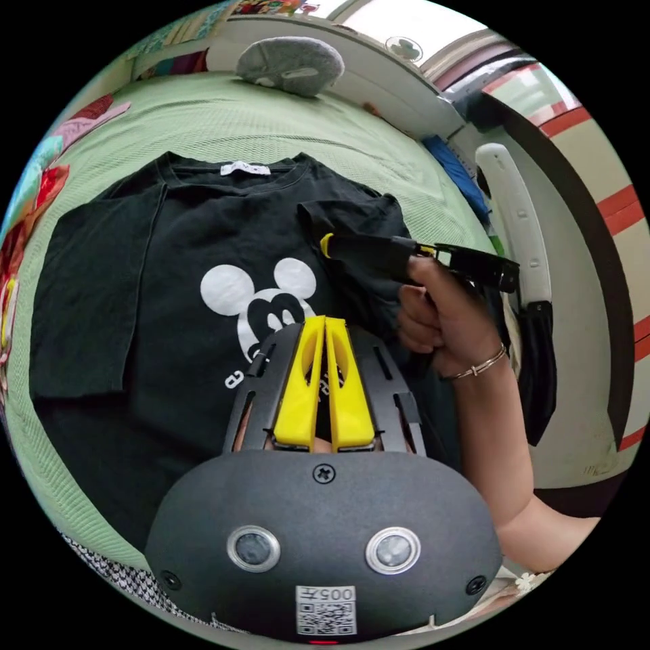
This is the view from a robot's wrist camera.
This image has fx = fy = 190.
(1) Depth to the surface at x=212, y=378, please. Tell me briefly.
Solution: Approximately 13.1 centimetres.
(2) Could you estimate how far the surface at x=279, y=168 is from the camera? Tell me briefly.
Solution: Somewhere near 20.6 centimetres.
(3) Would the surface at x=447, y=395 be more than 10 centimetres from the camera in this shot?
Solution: Yes.
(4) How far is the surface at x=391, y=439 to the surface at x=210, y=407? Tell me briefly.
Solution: About 13.2 centimetres apart.
